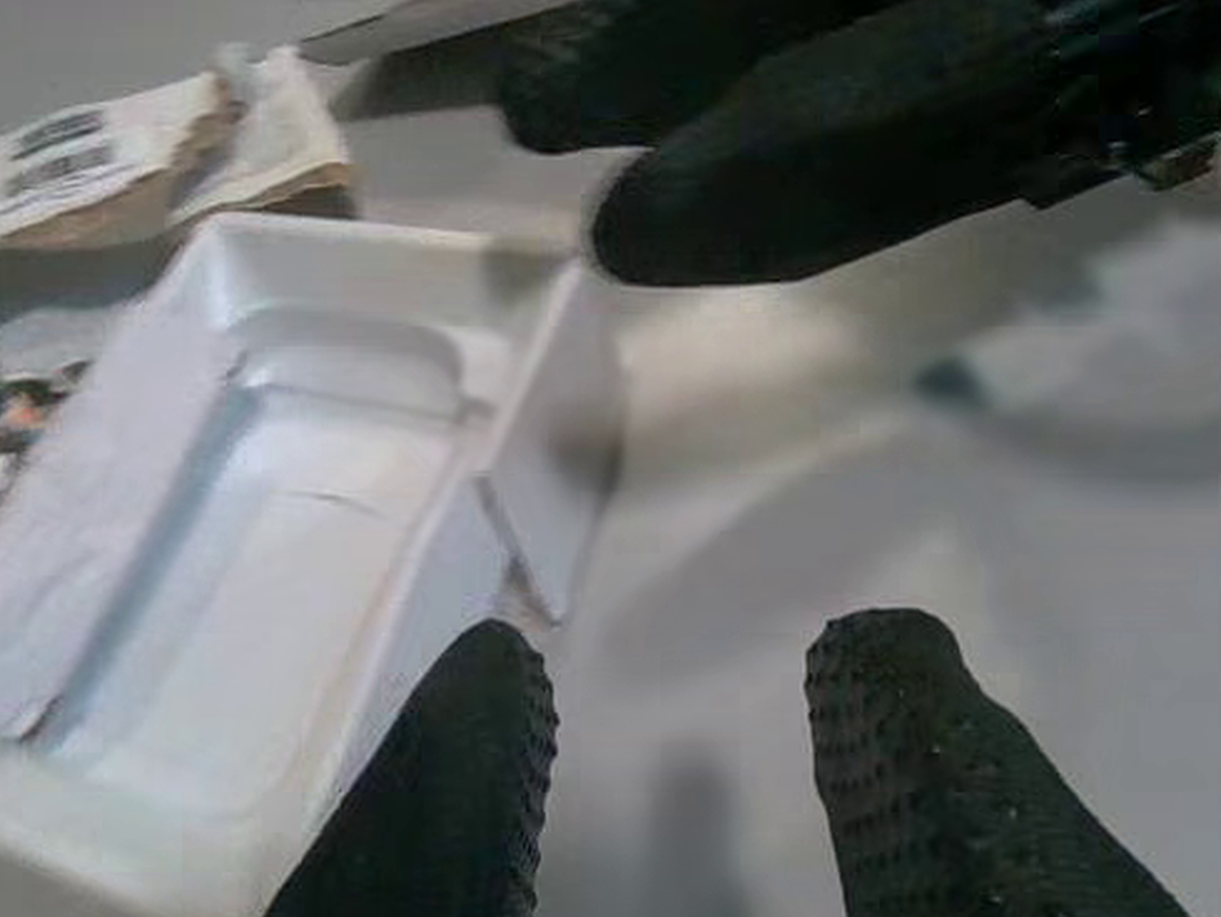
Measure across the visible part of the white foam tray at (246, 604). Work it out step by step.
Actual span ≈ 14.1 cm
Edge pixels: (55, 874), (503, 244)
Span in the image = √((503 − 55)² + (874 − 244)²) = 773 px
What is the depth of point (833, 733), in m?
0.095
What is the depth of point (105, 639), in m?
0.220
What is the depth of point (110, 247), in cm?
25.6
